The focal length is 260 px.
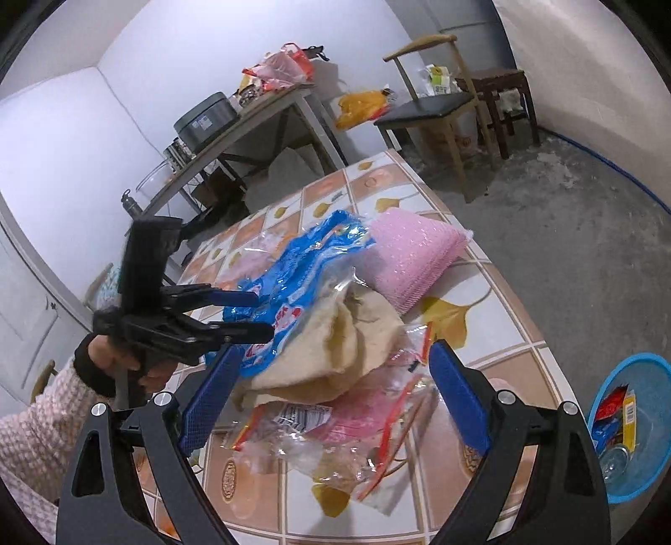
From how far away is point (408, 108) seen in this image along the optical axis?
96.1 centimetres

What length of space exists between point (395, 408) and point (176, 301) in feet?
0.685

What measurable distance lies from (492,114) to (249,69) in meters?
1.106

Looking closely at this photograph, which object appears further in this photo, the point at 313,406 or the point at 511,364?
the point at 313,406

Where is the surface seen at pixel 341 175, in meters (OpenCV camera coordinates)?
(0.015, -0.205, 0.491)

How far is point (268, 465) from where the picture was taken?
15.1cm

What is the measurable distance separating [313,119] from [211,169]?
1444 millimetres

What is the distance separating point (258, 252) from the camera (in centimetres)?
43.8

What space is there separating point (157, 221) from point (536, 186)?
4.052ft

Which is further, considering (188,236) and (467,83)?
(188,236)

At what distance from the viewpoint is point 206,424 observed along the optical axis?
73 mm

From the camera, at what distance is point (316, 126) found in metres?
0.836

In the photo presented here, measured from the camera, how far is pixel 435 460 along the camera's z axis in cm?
10.8

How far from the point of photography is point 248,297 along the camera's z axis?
9.28 inches

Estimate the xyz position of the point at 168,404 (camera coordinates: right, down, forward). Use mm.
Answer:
(-54, 42, 64)

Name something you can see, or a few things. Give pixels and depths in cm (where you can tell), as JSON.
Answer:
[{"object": "beige cloth", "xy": [336, 352], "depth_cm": 16.2}, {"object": "pink bubble-wrap pouch", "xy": [411, 260], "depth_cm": 19.3}, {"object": "tiled table", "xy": [495, 331], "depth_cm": 15.1}, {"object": "cluttered side table", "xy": [260, 118], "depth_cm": 81.1}, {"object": "blue basket", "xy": [650, 426]}, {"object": "chair", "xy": [432, 109], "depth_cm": 80.8}]

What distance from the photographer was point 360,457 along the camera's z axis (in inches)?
5.14

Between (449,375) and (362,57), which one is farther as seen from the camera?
(362,57)
